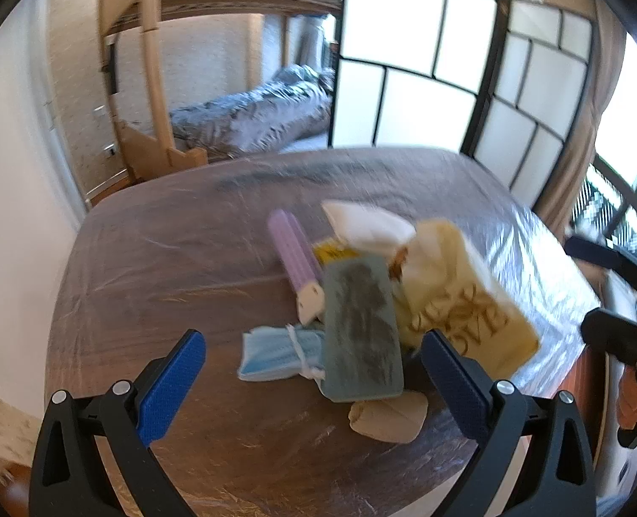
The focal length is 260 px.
Need depth of the plastic-covered table near (146, 257) from the camera. Report lengths in millimeters.
213 mm
Depth reading at the surface at (234, 387) (millimeters)?
149 mm
Where in the image do you see a white crumpled paper, and how far from the camera (in millimeters)?
(370, 228), 176 mm
What is the depth value of the purple tube (millimeters)?
195 mm
